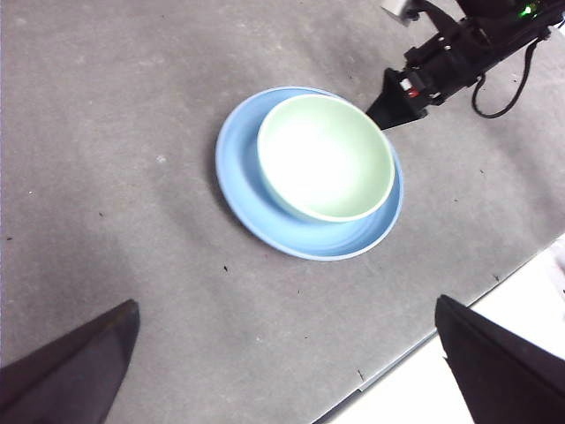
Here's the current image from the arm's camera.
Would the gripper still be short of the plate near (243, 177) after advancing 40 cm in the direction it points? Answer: no
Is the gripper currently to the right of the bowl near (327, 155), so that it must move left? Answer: no
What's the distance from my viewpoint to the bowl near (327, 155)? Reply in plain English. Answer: Close to 44.9 cm.
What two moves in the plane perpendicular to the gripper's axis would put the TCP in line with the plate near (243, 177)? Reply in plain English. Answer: It's 4.8 cm left and 3.7 cm down.
